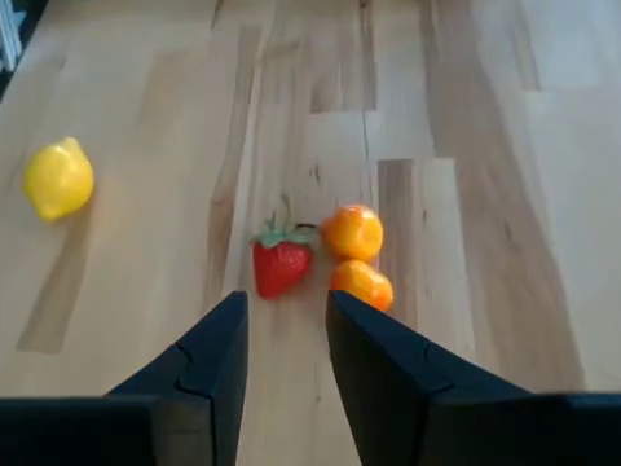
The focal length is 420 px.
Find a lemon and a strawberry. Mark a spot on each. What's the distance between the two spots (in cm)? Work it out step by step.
Lemon: pixel (60, 180), depth ≈ 26.4 cm
Strawberry: pixel (281, 264), depth ≈ 21.5 cm
Difference across the image ≈ 14.6 cm
Depth difference = 26.4 - 21.5 = 4.9 cm
Distance = √(difference across the image² + depth difference²) = √(14.6² + 4.9²) = 15.4 cm
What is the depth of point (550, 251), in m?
0.214
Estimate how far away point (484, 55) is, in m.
0.279
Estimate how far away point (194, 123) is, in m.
0.305
